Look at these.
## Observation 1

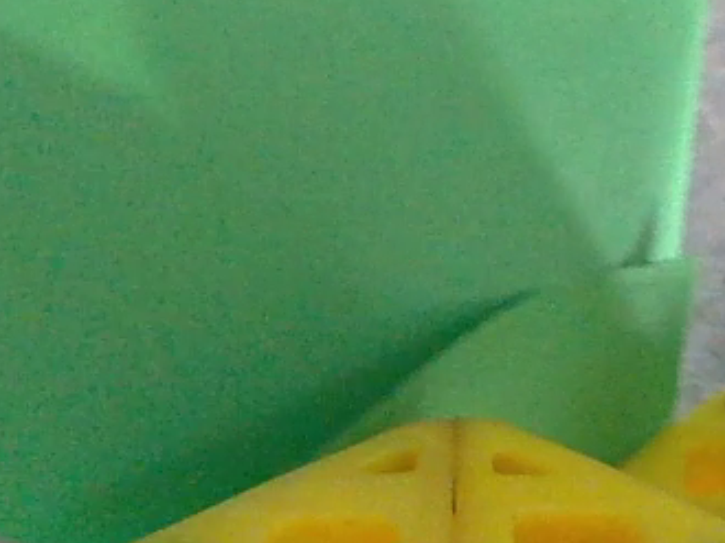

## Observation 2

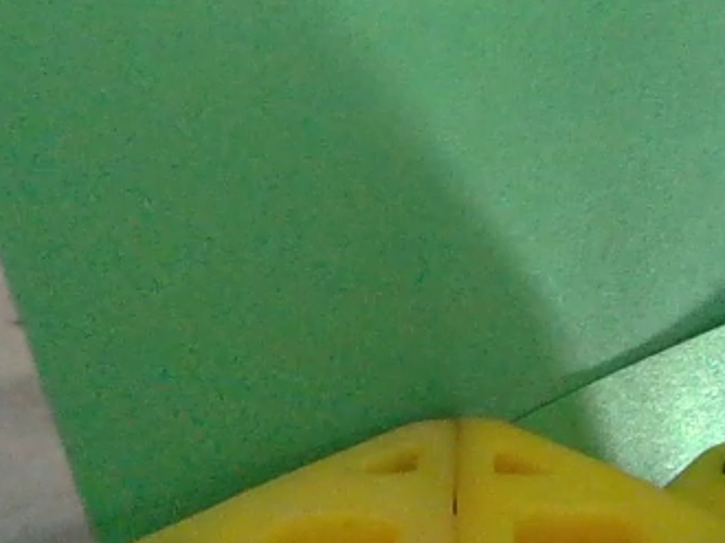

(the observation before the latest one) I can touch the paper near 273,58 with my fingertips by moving 0.017 m left, 0.044 m up and 0.009 m forward.
